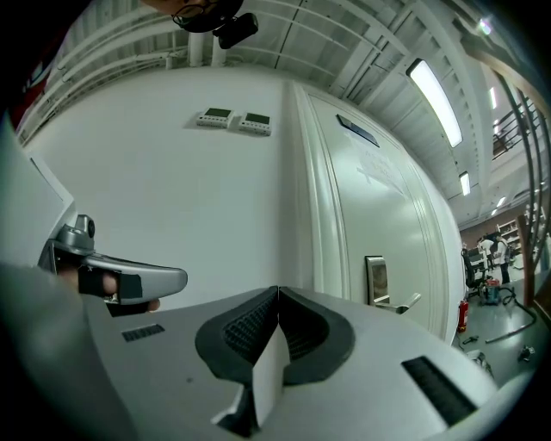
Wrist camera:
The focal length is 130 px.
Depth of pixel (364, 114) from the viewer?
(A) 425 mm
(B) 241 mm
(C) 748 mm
(C) 748 mm

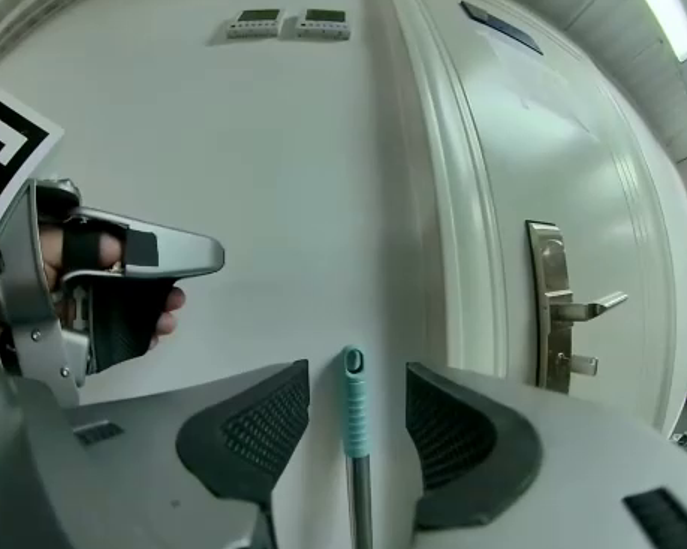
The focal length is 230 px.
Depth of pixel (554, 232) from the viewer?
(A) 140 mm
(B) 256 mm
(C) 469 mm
(B) 256 mm

